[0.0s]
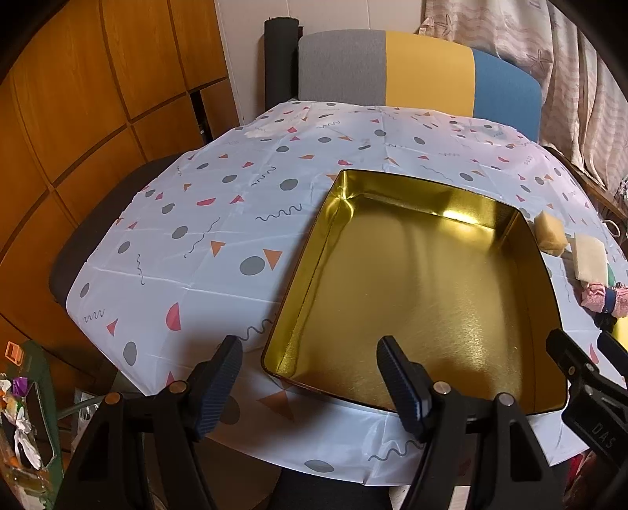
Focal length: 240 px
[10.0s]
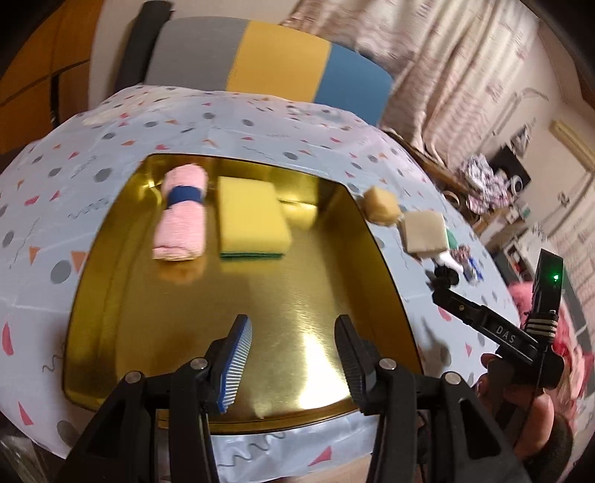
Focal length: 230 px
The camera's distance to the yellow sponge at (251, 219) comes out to 0.227 m.
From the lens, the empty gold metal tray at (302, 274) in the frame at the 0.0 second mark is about 0.220 m away.
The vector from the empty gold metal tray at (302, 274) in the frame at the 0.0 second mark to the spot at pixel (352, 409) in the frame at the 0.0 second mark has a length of 0.128 m.
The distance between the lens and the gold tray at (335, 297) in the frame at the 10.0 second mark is 0.249 m.
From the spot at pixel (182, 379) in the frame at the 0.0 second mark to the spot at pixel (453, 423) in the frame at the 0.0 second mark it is 0.240 m.
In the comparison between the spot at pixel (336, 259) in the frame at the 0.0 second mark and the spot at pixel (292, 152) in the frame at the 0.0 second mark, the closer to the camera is the spot at pixel (336, 259) in the frame at the 0.0 second mark.
